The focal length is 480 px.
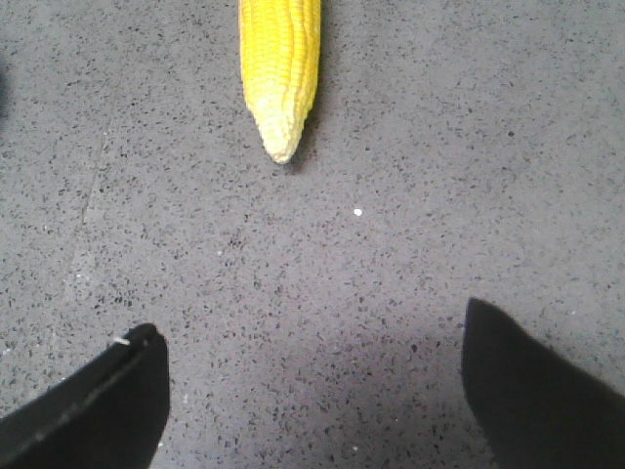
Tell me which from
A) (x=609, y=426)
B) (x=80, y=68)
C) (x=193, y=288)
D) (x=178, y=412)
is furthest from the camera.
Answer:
(x=80, y=68)

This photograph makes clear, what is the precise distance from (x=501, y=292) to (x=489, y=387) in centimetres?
14.8

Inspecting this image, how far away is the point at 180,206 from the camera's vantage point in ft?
0.873

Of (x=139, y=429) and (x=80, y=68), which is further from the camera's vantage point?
(x=80, y=68)

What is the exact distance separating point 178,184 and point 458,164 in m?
0.159

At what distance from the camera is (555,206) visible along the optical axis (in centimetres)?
26.0

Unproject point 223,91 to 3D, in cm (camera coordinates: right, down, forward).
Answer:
(-5.4, -8.2, 30.1)

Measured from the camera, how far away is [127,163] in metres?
0.279

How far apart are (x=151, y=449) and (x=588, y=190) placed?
0.832 feet

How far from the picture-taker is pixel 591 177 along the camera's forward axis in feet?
0.877

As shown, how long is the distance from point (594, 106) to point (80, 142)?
12.02 inches

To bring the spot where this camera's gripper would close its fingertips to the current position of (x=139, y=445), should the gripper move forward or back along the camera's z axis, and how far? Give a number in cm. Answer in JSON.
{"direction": "back", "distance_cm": 1.8}

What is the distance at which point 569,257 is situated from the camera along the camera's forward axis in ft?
0.811

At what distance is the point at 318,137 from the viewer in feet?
0.934

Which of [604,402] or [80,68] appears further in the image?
[80,68]

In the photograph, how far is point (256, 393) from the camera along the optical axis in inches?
8.78

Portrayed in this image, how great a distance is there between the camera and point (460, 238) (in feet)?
0.831

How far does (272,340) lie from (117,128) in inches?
6.30

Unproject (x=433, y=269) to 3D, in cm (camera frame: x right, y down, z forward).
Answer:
(6.3, 2.4, 24.7)

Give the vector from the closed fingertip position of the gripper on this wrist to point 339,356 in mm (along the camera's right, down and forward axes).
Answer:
(11, 31, 113)

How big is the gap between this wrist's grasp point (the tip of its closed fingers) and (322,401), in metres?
0.115

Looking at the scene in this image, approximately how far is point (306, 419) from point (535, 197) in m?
0.167

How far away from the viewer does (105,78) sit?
1.008 feet

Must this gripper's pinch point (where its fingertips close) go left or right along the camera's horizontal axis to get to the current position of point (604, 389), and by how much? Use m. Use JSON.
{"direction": "right", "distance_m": 0.046}

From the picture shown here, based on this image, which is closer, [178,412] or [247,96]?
[178,412]

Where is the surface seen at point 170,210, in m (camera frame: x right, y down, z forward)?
(-0.077, -0.007, 0.265)

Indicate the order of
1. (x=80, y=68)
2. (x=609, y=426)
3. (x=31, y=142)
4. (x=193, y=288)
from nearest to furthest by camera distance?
1. (x=609, y=426)
2. (x=193, y=288)
3. (x=31, y=142)
4. (x=80, y=68)
